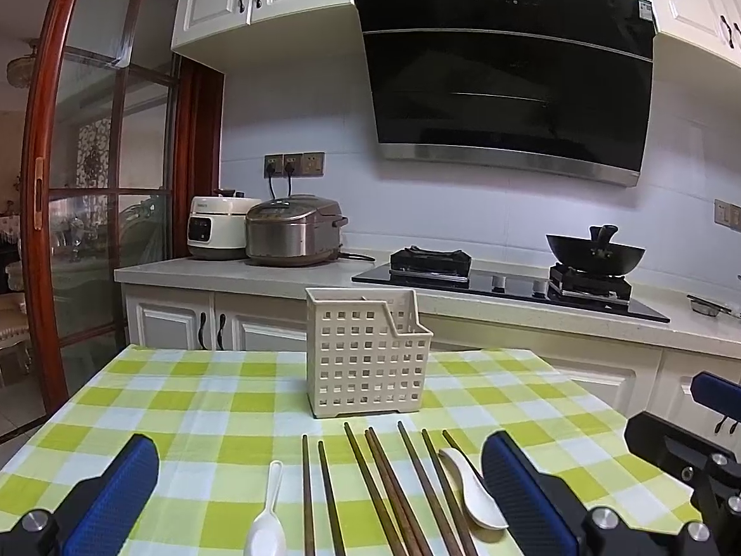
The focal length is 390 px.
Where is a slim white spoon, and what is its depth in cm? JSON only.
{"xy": [478, 504], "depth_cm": 29.5}
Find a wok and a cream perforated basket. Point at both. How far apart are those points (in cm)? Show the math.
Wok: pixel (594, 255), depth ≈ 78.3 cm
Cream perforated basket: pixel (369, 343), depth ≈ 45.8 cm
Gap across the image ≈ 65.1 cm
Depth gap = 78.3 − 45.8 = 32.5 cm
Distance = √(gap across the image² + depth gap²) = √(65.1² + 32.5²) = 72.8 cm
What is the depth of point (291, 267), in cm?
114.5
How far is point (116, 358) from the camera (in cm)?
63.7
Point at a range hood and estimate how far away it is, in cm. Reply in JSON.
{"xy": [485, 66], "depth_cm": 88.2}
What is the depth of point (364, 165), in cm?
135.0
